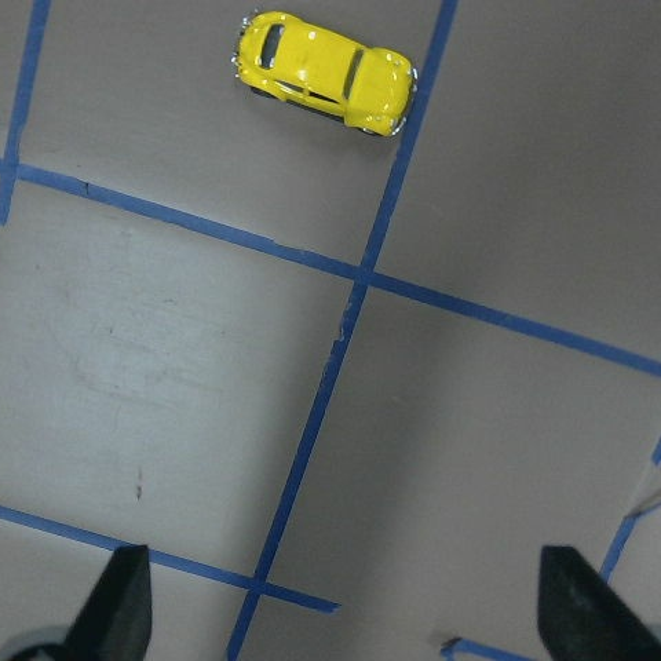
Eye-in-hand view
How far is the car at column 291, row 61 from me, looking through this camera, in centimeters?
37 cm
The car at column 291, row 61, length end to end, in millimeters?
110 mm
